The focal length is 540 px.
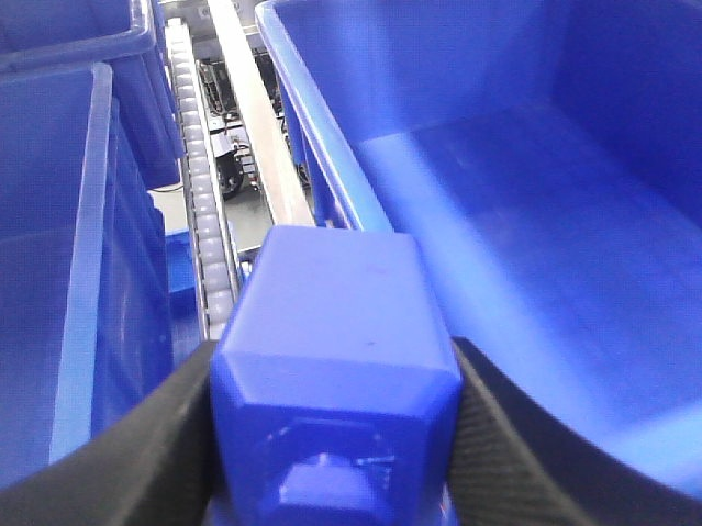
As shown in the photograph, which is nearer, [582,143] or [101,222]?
[101,222]

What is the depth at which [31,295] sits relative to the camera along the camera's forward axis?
1.580 feet

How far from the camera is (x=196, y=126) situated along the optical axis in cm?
69.7

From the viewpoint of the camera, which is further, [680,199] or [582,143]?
[582,143]

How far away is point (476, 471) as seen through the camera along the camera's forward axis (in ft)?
0.282

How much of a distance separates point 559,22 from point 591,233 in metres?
0.247

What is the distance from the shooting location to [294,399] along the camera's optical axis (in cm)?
8.0

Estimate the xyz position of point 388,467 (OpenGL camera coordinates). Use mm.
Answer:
(6, -31, -83)

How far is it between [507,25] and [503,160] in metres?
0.142

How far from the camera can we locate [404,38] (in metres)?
0.548

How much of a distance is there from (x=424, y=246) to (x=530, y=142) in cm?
20.1

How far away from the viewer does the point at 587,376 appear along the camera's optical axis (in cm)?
40.1

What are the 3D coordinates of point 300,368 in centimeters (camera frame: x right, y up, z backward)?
(-0.8, -1.7, -8.7)

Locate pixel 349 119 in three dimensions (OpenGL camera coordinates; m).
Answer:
(-0.001, 0.160, -0.596)

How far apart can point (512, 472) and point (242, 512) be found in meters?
0.045

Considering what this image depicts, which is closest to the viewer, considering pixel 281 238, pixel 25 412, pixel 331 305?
pixel 331 305

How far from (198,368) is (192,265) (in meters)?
0.451

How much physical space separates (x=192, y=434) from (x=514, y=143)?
0.576 m

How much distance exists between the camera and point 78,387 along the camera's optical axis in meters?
0.240

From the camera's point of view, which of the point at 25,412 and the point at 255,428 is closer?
the point at 255,428

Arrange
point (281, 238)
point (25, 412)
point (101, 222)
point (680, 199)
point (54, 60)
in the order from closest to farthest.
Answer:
point (281, 238) < point (101, 222) < point (25, 412) < point (54, 60) < point (680, 199)

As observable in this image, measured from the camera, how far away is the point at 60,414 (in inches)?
9.08

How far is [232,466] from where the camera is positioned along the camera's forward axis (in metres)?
0.092
